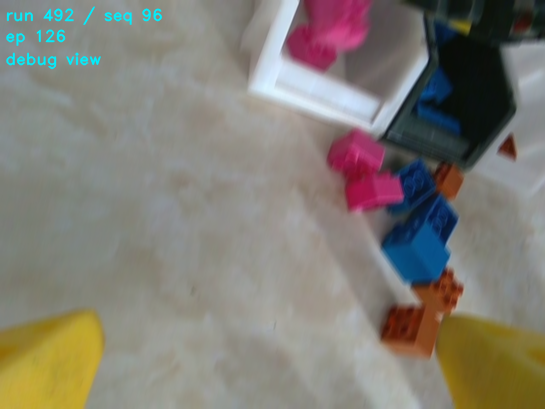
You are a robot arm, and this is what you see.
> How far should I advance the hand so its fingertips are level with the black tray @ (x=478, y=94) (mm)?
273mm more.
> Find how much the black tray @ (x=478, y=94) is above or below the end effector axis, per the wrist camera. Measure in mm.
Just 29mm up.
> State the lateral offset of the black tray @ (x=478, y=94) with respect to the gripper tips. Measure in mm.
Probably 204mm to the right.
